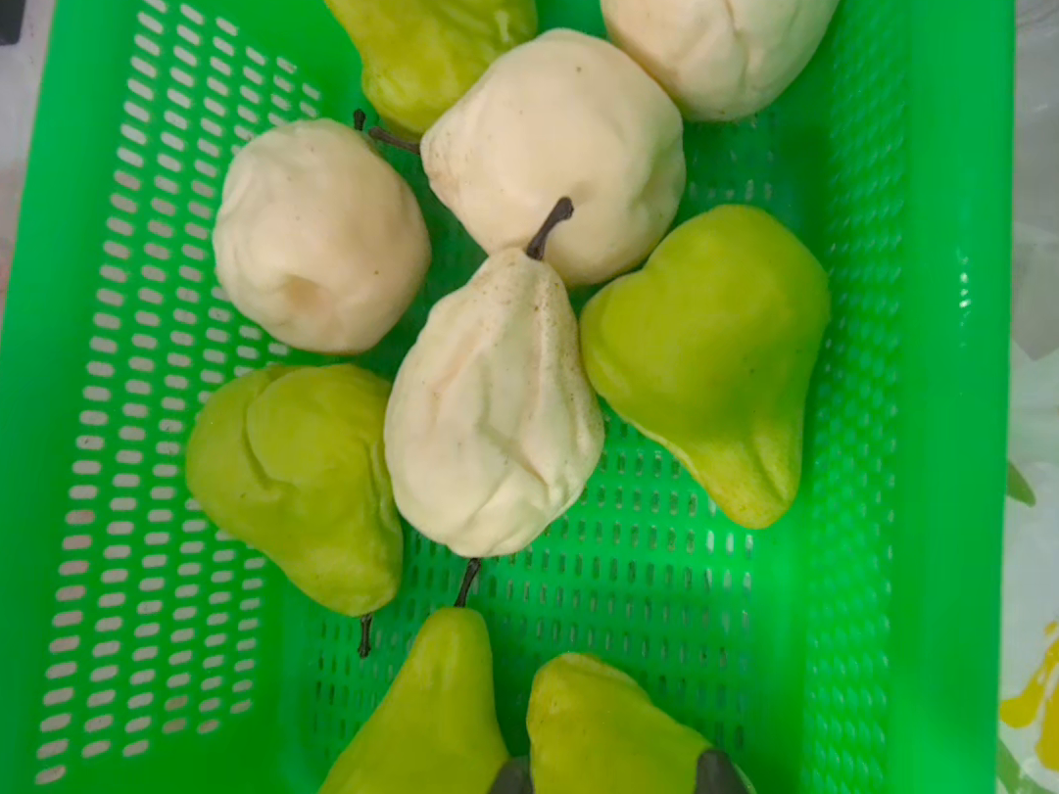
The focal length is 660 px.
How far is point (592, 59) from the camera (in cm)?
19.0
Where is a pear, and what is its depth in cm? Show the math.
Pixel: (702, 336)
Edges: (657, 440), (820, 265)
Span in pixels = √((820 - 657)² + (440 - 265)²) = 239 px
Actual span ≈ 6.3 cm
Depth = focal length · actual span / span in pixels = 660 · 6.3 / 239 = 17.4 cm
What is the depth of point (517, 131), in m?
0.189
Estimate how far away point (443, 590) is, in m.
0.253
